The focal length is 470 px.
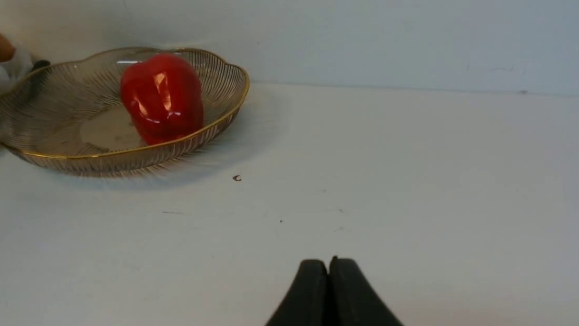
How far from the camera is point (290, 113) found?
0.508 meters

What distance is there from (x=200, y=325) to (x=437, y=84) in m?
0.380

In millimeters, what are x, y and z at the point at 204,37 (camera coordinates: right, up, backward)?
(-98, 145, -557)

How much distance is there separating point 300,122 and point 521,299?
0.274 m

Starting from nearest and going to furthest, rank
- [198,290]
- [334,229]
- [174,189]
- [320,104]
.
1. [198,290]
2. [334,229]
3. [174,189]
4. [320,104]

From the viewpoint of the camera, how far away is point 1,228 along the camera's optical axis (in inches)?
14.61

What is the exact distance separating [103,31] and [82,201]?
0.885 feet

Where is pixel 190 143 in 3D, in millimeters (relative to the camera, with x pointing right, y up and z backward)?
(-86, 17, -420)

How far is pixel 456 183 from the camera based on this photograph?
0.389 metres

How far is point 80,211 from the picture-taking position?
15.11 inches

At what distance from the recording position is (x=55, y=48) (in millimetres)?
612

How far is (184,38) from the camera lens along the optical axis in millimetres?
563

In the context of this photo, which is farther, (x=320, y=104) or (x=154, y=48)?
(x=154, y=48)

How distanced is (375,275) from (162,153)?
0.209 metres

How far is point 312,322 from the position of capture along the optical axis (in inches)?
3.31

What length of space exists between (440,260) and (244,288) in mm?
134

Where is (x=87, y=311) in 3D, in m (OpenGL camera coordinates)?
(-0.124, -0.092, -0.299)

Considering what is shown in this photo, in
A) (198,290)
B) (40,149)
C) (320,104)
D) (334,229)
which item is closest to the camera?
(198,290)

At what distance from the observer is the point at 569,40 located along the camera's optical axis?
474mm

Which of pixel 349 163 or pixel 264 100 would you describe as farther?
pixel 264 100

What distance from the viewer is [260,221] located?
0.362m

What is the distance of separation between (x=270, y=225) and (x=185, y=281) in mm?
76

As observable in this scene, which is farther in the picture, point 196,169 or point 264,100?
point 264,100
